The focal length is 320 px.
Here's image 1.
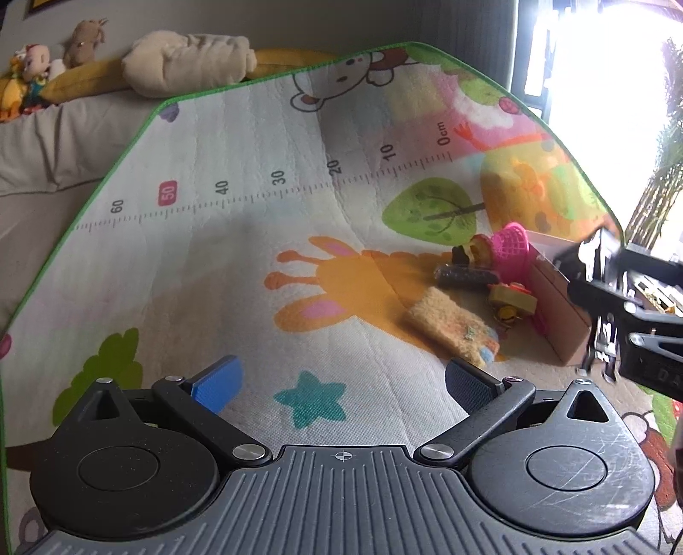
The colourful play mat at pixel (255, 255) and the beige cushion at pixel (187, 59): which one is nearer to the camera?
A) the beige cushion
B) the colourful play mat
B)
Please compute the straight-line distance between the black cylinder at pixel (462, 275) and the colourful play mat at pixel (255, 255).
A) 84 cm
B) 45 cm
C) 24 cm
C)
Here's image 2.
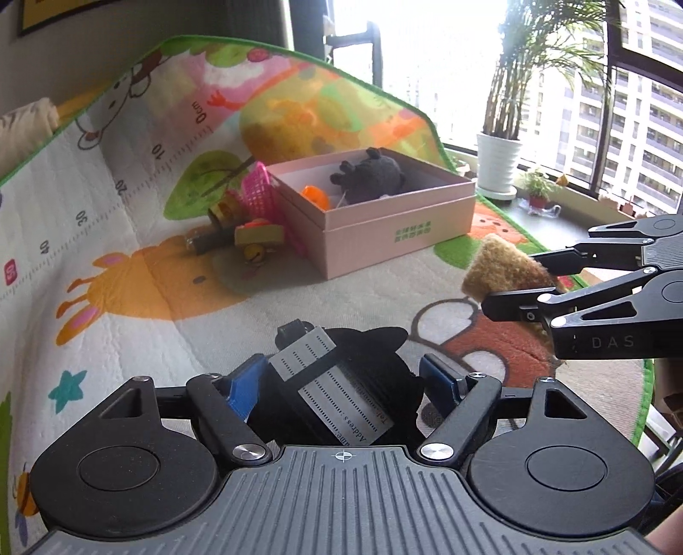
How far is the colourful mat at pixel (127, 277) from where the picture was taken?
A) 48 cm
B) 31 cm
B)
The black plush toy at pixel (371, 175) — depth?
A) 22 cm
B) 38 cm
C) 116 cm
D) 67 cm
B)
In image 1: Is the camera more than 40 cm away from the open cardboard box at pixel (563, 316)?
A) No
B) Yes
A)
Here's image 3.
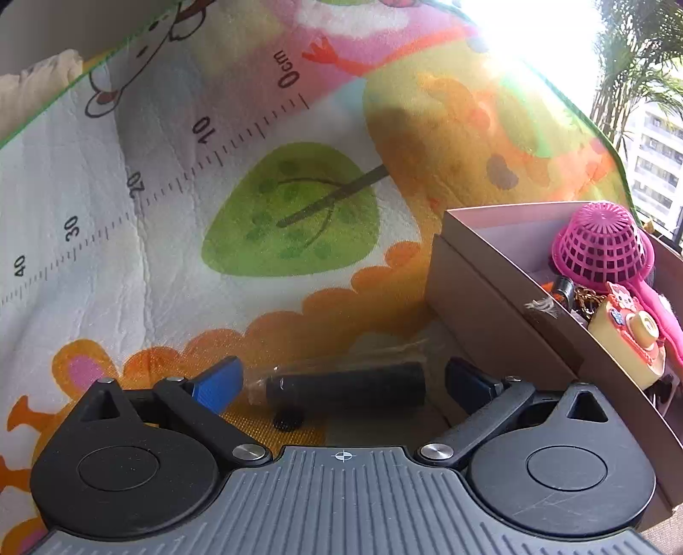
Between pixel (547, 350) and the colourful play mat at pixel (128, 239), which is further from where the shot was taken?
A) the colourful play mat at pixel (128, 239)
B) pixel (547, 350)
A)
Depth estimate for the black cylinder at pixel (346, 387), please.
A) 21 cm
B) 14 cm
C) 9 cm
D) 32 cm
B)
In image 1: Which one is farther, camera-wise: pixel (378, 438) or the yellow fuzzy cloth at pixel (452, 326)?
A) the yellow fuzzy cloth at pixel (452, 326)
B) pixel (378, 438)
A)
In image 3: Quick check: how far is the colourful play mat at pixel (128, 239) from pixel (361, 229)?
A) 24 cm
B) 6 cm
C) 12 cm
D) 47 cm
A)
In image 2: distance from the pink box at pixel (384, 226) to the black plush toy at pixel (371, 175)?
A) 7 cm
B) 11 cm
B)
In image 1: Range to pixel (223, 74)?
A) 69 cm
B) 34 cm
A)
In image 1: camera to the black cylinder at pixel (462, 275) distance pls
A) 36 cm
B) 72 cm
A)
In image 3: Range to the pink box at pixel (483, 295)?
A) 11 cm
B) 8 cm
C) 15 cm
C)
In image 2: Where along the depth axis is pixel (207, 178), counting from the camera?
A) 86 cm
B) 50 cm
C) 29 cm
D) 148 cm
B)
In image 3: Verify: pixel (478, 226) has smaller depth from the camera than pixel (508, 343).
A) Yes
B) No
B)
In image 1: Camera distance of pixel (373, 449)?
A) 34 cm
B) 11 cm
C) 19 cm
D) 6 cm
D)
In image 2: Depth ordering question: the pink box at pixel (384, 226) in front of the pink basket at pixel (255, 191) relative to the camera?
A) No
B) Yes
B)
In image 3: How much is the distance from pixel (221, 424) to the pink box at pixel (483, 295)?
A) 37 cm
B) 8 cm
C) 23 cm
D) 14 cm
D)
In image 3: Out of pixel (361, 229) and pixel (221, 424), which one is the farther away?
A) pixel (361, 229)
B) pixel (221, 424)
A)
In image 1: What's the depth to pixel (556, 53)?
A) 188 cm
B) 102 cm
A)
